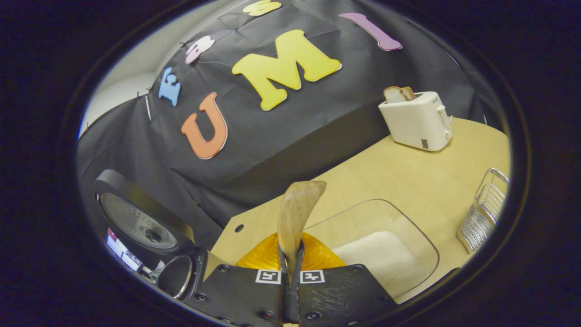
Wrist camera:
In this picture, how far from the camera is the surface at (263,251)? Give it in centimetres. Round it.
Approx. 10 cm

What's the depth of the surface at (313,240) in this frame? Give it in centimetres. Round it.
Approx. 12 cm

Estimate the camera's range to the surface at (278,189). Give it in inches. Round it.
Approx. 27 in

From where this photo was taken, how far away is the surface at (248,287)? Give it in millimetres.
Approx. 53 mm

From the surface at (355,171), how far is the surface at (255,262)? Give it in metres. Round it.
Approx. 0.44 m

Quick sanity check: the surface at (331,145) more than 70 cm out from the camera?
Nope

